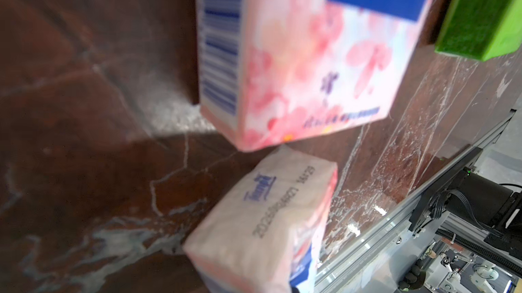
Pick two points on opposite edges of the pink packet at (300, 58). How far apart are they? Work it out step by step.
True size ≈ 5.2 cm
Edge pixels: (199, 58), (409, 58)
Size in the image = 409 - 199 = 210 px
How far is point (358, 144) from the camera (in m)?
0.128
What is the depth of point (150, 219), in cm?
6.9
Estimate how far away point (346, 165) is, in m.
0.131
